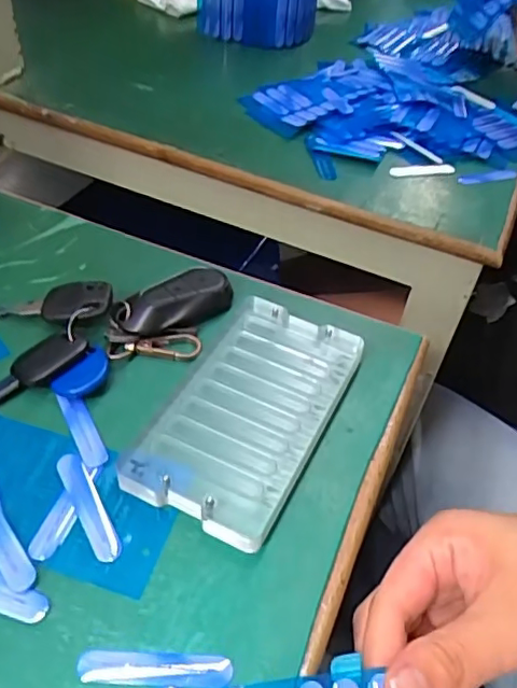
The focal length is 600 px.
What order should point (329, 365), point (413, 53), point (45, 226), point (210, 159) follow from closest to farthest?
point (329, 365) < point (45, 226) < point (210, 159) < point (413, 53)

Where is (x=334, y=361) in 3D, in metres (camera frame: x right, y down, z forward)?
(0.037, 0.008, 0.292)

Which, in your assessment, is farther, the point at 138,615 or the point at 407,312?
the point at 407,312

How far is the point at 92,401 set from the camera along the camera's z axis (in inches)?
11.04

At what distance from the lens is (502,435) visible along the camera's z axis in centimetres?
57.8

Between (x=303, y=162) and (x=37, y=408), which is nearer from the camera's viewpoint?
(x=37, y=408)

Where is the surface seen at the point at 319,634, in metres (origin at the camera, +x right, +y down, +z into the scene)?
(0.022, 0.104, 0.217)

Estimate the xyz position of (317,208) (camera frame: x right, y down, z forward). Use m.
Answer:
(0.041, -0.095, 0.420)

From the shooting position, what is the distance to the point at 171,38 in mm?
684

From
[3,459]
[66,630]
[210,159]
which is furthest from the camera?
[210,159]

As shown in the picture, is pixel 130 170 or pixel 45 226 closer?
pixel 45 226

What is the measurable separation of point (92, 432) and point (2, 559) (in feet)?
0.203

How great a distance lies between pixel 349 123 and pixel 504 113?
15.9 centimetres

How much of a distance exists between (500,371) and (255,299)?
0.425m

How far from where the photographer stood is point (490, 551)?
224 mm

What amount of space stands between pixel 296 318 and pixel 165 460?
0.343ft

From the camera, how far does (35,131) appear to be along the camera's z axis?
0.495 meters

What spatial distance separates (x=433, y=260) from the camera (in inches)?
16.18

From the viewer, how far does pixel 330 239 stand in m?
0.436

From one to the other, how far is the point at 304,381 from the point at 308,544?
7.6 centimetres

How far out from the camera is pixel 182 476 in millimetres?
244

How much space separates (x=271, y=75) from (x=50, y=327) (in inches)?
19.11

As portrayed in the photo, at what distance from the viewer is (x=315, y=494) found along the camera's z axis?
0.827 ft
